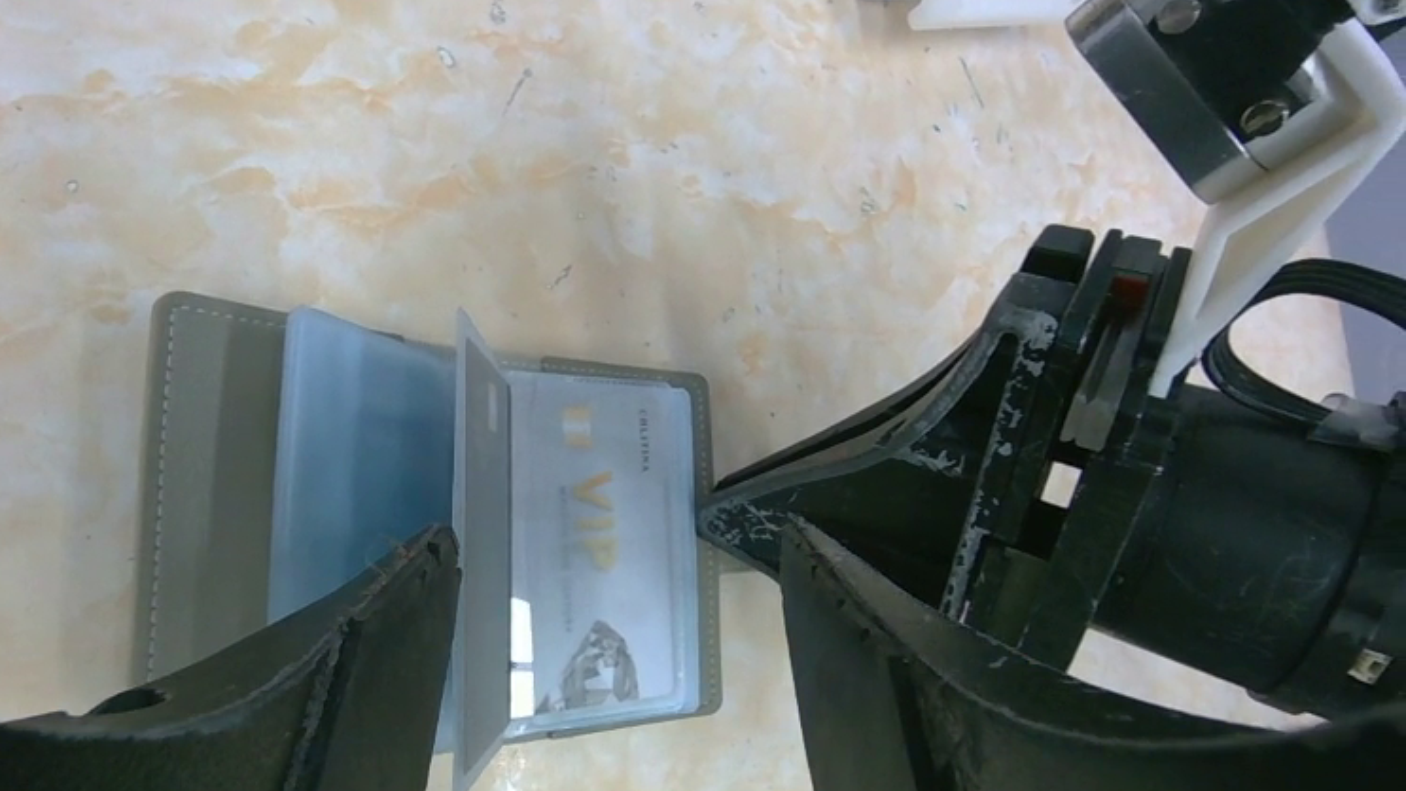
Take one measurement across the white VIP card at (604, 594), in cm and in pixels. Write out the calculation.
True size ≈ 9.1 cm
Edge pixels: (604, 381), (604, 721)
Size in pixels = 721 − 381 = 340 px
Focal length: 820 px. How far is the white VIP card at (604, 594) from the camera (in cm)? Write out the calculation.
Depth = focal length × true size ÷ size in pixels = 820 × 9.1 ÷ 340 = 21.9 cm
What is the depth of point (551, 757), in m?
0.222
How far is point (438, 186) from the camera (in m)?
0.224
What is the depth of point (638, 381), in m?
0.238
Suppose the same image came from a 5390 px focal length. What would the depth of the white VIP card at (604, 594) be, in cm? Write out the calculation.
Depth = focal length × true size ÷ size in pixels = 5390 × 9.1 ÷ 340 = 144.3 cm
